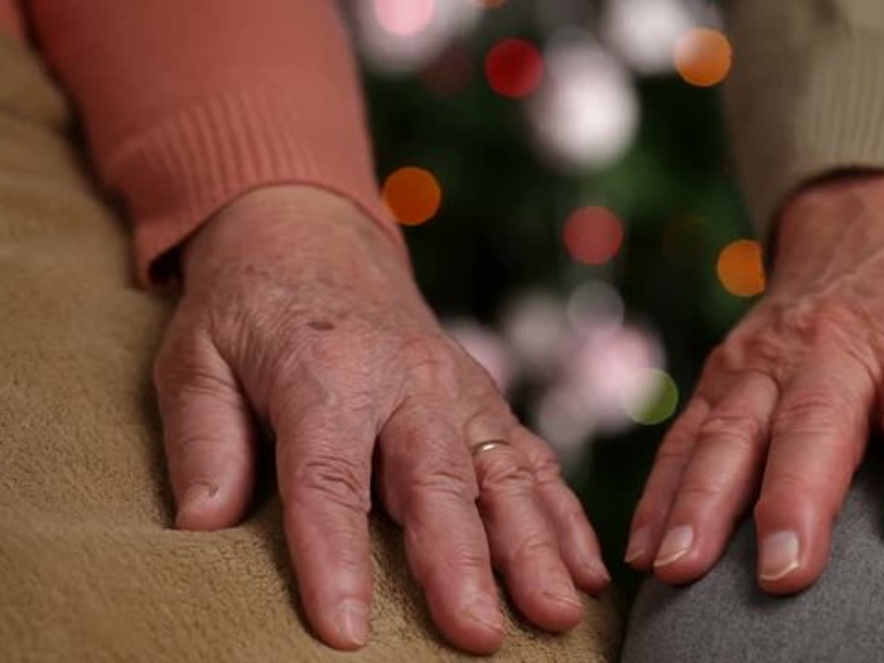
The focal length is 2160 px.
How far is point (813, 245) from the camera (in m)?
0.73
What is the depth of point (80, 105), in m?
0.79
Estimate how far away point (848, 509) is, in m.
0.63
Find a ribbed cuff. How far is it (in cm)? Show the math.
Position in the image: (232, 170)
Edges: (115, 188), (365, 144)
Size in pixels = sqrt((365 - 115)**2 + (188 - 144)**2) = 254 px
Physical size ~ 8.7 cm
Depth = focal length * physical size / size in pixels = 2160 * 8.7 / 254 = 74.0 cm
